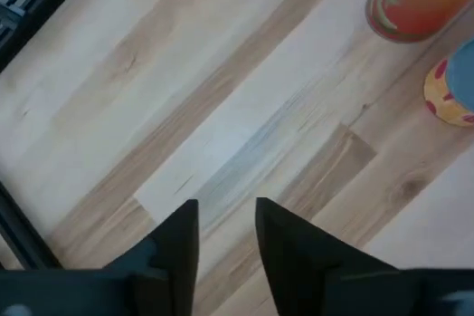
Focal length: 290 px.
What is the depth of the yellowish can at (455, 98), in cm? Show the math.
True span ≈ 5.4 cm
Endpoints: (455, 53), (455, 124)
Span in pixels = 124 - 53 = 71 px
Depth = focal length · true span / span in pixels = 290 · 5.4 / 71 = 22.1 cm
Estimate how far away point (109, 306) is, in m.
0.04
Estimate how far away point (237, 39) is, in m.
0.29
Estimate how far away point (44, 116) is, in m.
0.33
